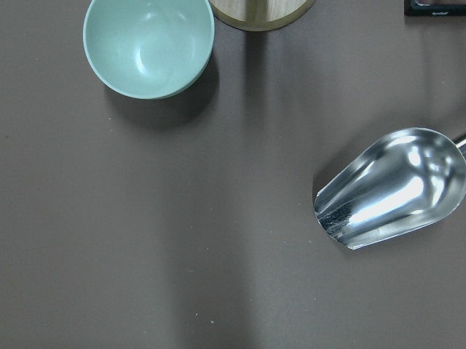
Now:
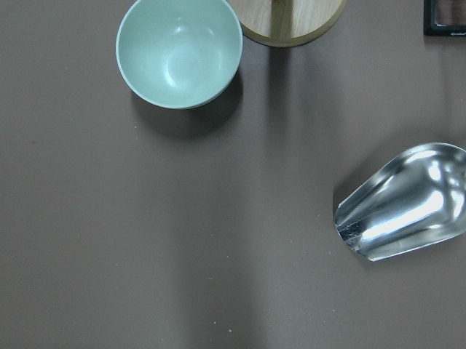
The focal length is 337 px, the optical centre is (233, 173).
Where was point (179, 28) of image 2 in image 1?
[149, 14]
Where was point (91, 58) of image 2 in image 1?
[61, 48]
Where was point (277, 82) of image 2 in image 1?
[254, 68]
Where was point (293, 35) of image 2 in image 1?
[269, 18]
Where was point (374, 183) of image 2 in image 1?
[355, 169]
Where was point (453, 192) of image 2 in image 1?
[433, 177]
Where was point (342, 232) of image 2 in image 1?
[322, 220]
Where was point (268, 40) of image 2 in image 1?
[243, 24]
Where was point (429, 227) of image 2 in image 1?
[409, 214]
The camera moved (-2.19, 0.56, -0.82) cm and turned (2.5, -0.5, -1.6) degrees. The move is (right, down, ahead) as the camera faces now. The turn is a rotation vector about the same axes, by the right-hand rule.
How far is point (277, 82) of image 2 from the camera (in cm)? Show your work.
Match in image 1: (254, 68)
Lens distortion: small
Corrected for the turn = (254, 68) rotated by (-2.5, 0.5, 1.6) degrees = (259, 85)
Disparity in x = 259 - 277 = -18 px
Pixels from centre = 259 - 233 = 26 px
Depth = (focal length · move right - pixels from centre · move ahead) / disparity = (337 · (-2.19) - 26 · (-0.82)) / (-18) = (-738.03 - (-21.32)) / (-18) = -716.71 / (-18) = 39.8 cm
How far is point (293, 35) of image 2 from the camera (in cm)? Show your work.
Match in image 1: (269, 18)
Lens distortion: small
Corrected for the turn = (269, 18) rotated by (-2.5, 0.5, 1.6) degrees = (275, 36)
Disparity in x = 275 - 293 = -18 px
Pixels from centre = 275 - 233 = 42 px
Depth = (focal length · move right - pixels from centre · move ahead) / disparity = (337 · (-2.19) - 42 · (-0.82)) / (-18) = (-738.03 - (-34.44)) / (-18) = -703.59 / (-18) = 39.1 cm
